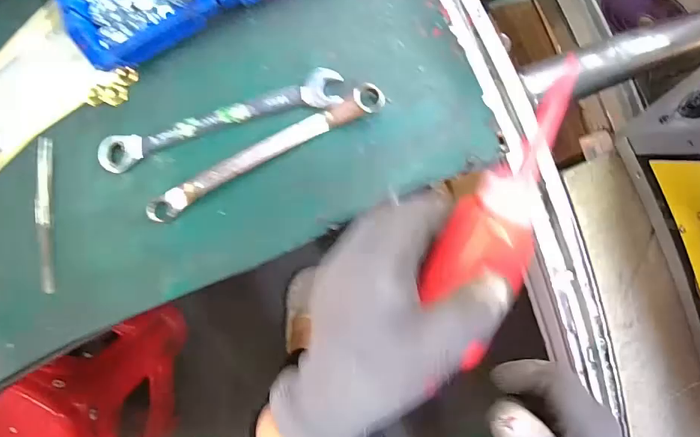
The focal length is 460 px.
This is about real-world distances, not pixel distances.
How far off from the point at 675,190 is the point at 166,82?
429 millimetres

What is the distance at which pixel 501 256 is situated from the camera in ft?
0.726

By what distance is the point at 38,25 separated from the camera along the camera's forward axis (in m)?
0.324

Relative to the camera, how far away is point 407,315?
0.199 m

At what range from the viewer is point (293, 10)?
1.092 feet

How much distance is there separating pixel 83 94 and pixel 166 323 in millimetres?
839

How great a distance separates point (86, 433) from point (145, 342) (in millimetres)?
312

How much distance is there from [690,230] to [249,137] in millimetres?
382

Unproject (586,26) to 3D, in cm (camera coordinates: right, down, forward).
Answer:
(36.1, -30.6, 60.2)

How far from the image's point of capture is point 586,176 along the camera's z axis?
36.8 centimetres

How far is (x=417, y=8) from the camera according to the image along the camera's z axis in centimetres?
32.9

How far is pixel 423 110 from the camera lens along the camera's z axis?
0.331 metres

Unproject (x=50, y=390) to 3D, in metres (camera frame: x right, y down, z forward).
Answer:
(-0.520, 0.282, 0.629)

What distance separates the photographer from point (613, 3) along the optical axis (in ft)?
3.294

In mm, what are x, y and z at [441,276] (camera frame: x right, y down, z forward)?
(46, 29, 226)

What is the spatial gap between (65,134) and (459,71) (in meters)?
0.319

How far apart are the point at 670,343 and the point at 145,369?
3.137 ft

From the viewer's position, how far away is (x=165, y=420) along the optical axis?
928 mm
